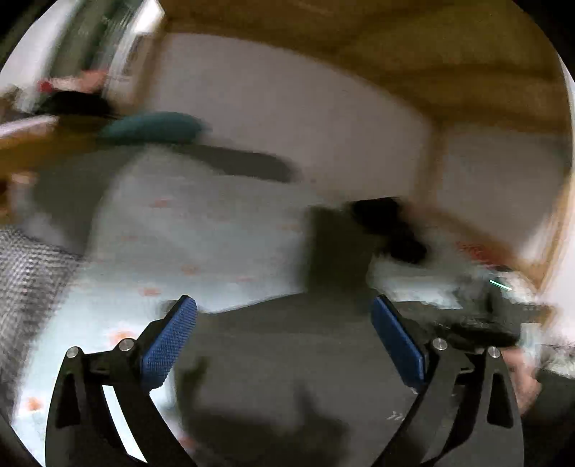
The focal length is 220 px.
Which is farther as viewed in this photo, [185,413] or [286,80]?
[286,80]

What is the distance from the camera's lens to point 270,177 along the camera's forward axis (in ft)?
2.749

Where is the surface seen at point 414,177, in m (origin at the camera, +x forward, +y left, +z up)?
(1.400, -0.944, 0.470)

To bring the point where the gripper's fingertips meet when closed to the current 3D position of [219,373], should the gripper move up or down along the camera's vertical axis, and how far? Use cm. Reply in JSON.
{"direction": "down", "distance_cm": 11.3}

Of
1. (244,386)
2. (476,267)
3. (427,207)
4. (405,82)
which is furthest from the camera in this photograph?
(427,207)

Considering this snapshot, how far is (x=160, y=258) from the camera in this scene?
1.152 ft

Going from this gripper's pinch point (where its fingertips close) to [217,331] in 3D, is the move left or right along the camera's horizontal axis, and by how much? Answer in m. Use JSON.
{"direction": "left", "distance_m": 0.090}

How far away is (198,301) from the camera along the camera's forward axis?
1.044ft

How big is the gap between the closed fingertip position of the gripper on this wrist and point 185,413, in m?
0.163

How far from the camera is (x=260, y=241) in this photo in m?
0.461

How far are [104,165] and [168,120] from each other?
32.9cm

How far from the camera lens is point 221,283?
0.378 metres

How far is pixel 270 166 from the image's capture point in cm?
91.8

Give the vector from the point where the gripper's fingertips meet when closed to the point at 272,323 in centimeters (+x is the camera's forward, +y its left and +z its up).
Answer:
(17.7, 2.0, -8.6)

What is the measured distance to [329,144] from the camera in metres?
1.177

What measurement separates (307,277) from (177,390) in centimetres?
30.4

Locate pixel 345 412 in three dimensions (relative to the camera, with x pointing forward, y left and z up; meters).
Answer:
(0.194, -0.068, -0.199)

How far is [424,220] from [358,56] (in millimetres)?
968

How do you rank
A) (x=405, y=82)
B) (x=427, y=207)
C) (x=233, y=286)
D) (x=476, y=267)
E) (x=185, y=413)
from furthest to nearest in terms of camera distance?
1. (x=427, y=207)
2. (x=405, y=82)
3. (x=476, y=267)
4. (x=233, y=286)
5. (x=185, y=413)

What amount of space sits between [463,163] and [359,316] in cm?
144.1

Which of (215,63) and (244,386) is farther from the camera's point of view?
(215,63)

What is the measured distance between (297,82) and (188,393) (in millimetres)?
1303

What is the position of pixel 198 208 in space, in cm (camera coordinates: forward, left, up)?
(43.6, 18.5, 6.8)

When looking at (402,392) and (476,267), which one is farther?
(476,267)

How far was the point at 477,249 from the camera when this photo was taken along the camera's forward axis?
808 mm

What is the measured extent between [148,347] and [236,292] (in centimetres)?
30.7

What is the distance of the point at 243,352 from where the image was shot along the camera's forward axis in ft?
0.809
